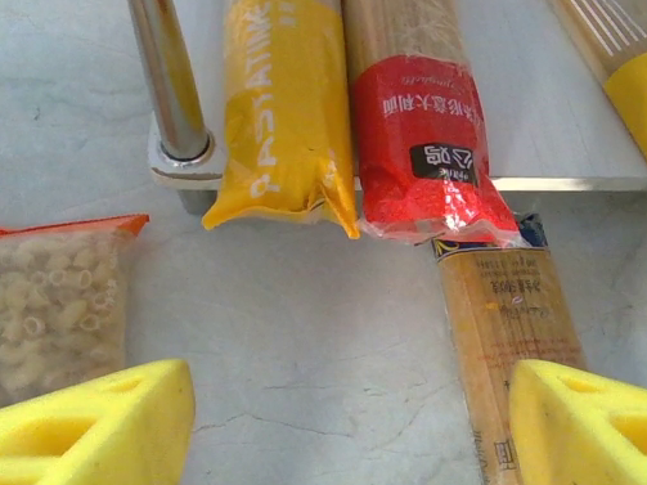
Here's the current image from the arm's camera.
Reading the photo left to right like a line of English text, do you come to the steel shelf leg at 156,28 after or before the photo's centre? -> before
If you kept only the pixel columns with index above width / 2, would the part of the tan pasta box at 510,324 still be visible? -> yes
If the orange bag at 27,299 slid sideways at a constant speed, which way, left or right, would get it out of the photo sooner? -> left
Which side of the image centre has room free of the orange bag at 27,299, left or right? -> right
